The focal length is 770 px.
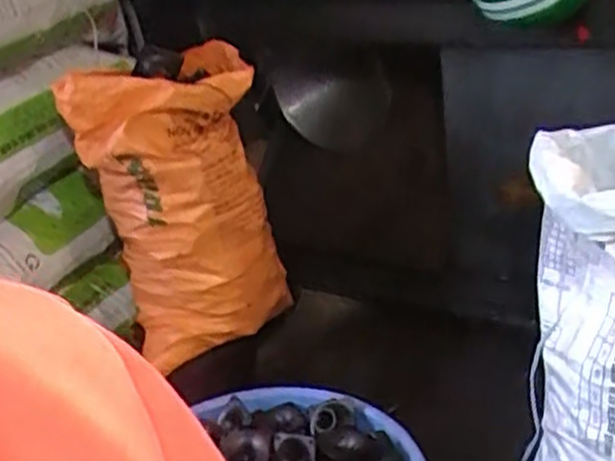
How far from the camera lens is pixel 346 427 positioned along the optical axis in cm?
143.3

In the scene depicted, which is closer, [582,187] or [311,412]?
[582,187]

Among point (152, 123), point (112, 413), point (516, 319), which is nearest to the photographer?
point (112, 413)

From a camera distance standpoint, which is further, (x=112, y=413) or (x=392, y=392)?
(x=392, y=392)

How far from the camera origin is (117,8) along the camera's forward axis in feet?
8.026

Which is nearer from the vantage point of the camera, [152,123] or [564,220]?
[564,220]

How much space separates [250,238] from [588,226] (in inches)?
32.05

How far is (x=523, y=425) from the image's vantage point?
1.513 metres

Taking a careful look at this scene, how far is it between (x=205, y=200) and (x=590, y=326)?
82.3cm

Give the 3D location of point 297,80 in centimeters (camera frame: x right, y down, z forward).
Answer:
(-3.2, -48.6, 252.0)

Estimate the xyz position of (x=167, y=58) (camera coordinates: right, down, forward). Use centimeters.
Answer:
(-32.0, -39.4, 177.9)

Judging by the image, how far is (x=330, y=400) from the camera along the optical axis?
151.8cm

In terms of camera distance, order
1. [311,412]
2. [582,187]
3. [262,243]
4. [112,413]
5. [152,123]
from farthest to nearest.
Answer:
[262,243], [152,123], [311,412], [582,187], [112,413]

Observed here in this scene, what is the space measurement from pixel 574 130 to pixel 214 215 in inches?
29.79

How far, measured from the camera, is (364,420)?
1458mm

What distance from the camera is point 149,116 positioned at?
63.94 inches

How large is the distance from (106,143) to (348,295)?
90.6 cm

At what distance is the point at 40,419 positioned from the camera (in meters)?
0.171

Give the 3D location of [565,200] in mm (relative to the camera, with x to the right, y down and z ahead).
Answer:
(391, -46, 1166)

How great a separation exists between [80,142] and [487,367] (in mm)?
1016

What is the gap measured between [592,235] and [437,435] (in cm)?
68.4

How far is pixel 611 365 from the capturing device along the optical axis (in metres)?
1.208

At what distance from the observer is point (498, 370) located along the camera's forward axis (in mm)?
1649
